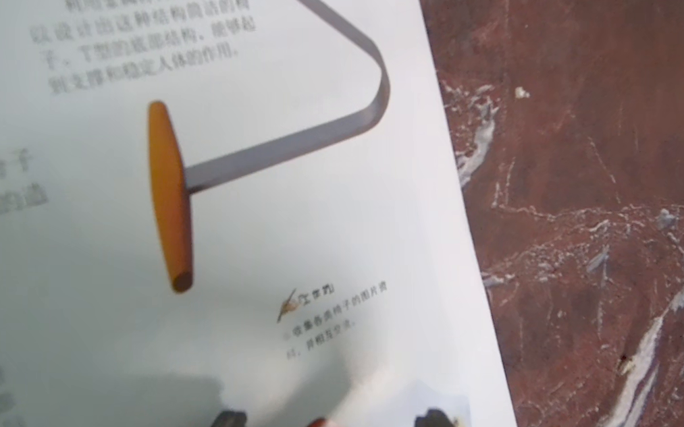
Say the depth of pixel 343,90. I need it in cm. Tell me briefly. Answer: It's about 10.8 cm away.
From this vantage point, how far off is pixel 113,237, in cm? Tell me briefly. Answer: 8.7 cm from the camera.
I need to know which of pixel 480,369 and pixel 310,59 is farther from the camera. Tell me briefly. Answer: My answer is pixel 480,369.
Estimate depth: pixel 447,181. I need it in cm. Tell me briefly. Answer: Somewhere near 12.5 cm.
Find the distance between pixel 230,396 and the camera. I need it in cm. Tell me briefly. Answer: I'd estimate 10.1 cm.
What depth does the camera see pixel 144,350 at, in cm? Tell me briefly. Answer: Roughly 9.1 cm.
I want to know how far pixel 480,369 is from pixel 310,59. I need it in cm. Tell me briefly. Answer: Just about 9.5 cm.
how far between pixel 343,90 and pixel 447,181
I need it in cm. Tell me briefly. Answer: Estimated: 3.9 cm.
